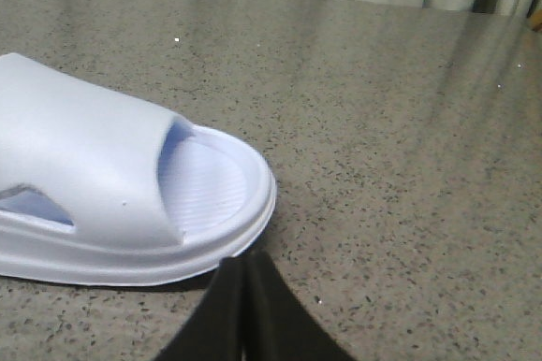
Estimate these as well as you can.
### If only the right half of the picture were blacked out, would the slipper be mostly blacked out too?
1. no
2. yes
1. no

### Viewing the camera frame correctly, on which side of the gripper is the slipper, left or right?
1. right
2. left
2. left

